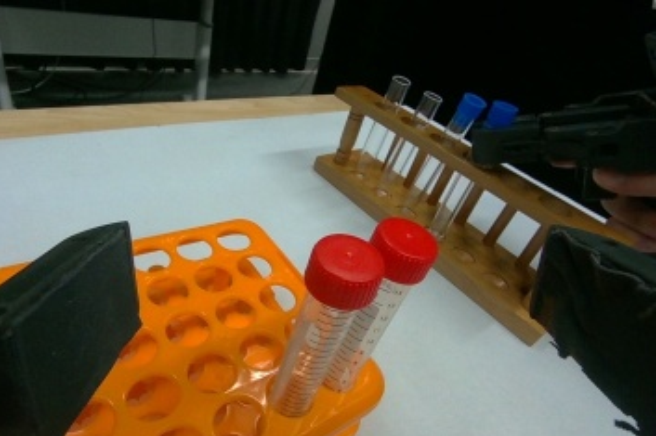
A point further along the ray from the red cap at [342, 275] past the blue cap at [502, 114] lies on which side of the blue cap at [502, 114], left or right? Right
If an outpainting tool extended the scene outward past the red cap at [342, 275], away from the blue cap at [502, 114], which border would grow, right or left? Left
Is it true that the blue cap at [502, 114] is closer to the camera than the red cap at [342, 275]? No
